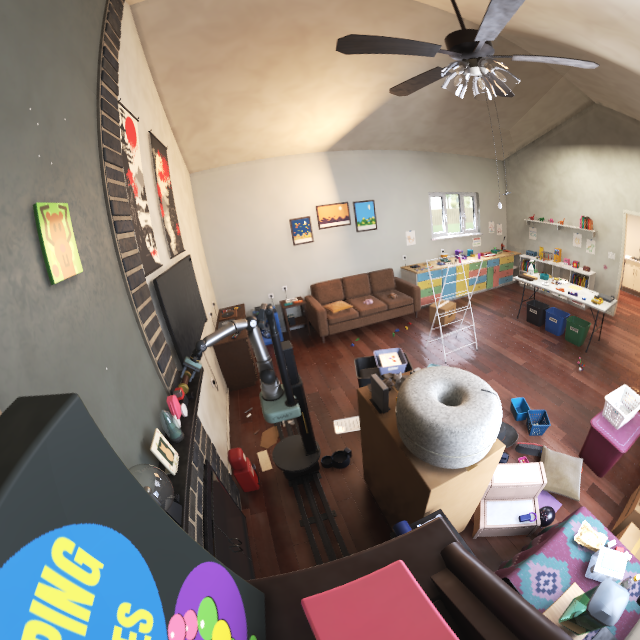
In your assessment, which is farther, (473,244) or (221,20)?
(473,244)

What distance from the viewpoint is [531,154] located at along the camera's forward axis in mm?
4274

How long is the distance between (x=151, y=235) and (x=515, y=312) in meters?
5.58

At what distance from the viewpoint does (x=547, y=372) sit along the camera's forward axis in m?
2.73

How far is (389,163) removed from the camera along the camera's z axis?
454.4cm

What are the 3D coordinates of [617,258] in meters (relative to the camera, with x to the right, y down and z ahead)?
(5.671, -1.172, 3.072)

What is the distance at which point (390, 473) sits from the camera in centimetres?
140.0

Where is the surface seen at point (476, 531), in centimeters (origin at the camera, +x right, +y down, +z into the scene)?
(105.6, 142.7, 130.2)

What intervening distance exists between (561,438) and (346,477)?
2.14 meters

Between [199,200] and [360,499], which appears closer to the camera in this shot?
[360,499]

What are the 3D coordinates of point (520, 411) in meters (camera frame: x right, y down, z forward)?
(2.114, 0.965, 2.323)

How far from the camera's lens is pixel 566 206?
12.908 ft

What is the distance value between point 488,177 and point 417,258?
2915 mm

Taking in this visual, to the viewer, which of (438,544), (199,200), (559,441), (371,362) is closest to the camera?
(438,544)

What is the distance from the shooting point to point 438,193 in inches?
200.86

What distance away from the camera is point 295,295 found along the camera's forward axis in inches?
194.60

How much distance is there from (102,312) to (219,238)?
3.70 metres

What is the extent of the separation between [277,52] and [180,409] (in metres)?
3.23

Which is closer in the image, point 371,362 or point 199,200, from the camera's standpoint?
point 371,362

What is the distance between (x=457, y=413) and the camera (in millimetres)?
1006

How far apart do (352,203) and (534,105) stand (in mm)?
4010

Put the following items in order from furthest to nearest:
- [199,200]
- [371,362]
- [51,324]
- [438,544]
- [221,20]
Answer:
[199,200] → [371,362] → [221,20] → [51,324] → [438,544]

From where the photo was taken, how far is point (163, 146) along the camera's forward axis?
7.098ft
